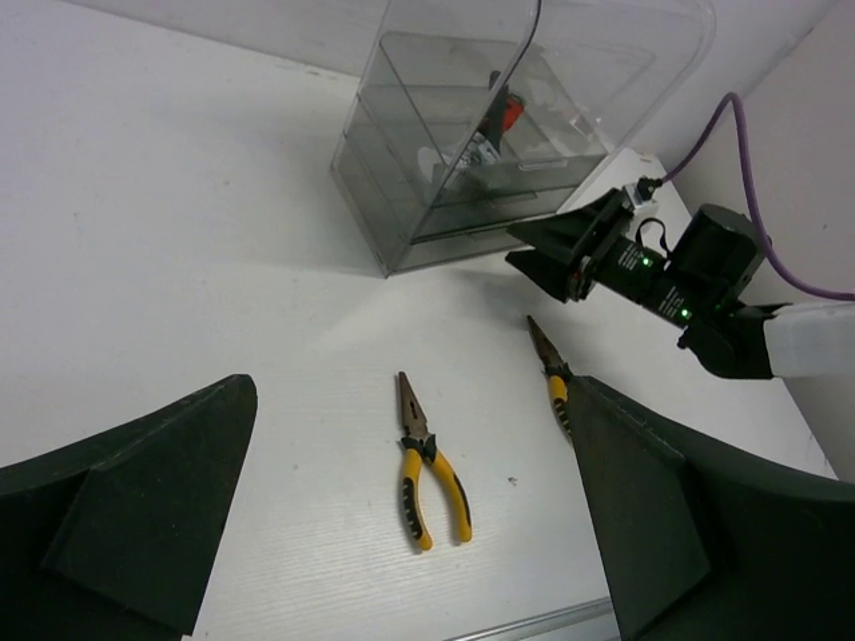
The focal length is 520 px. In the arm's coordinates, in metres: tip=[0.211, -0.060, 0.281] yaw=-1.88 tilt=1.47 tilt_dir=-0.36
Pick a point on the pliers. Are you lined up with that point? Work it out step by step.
Pliers: pixel (420, 444)
Going straight down, the gripper lands at: (260, 553)
Gap right in the picture ≈ 0.120 m
Gap up in the picture ≈ 0.097 m
Picture right, in the arm's axes = (cos(yaw), sin(yaw)) = (cos(-1.88), sin(-1.88)) = (-0.304, -0.953)
Picture up, in the arm's axes = (-sin(yaw), cos(yaw)) = (0.953, -0.304)
Move = gap right * picture right + gap up * picture up = 0.120 * (-0.304, -0.953) + 0.097 * (0.953, -0.304) = (0.056, -0.144) m
Target = tip + move = (0.211, -0.060) + (0.056, -0.144) = (0.267, -0.204) m
Distance to move = sqrt(0.056^2 + (-0.144)^2) = 0.155 m
Lined up (within 0.02 m)? 0.155 >= 0.02, so no
